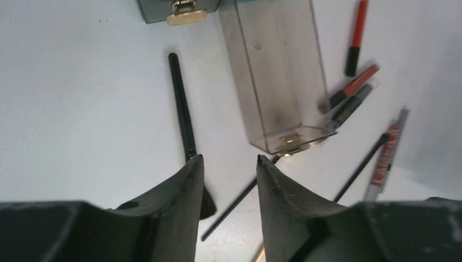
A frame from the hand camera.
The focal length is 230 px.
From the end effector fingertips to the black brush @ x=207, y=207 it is 0.150 metres.
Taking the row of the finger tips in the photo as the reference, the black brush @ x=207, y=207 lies below it.
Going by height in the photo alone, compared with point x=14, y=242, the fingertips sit higher.
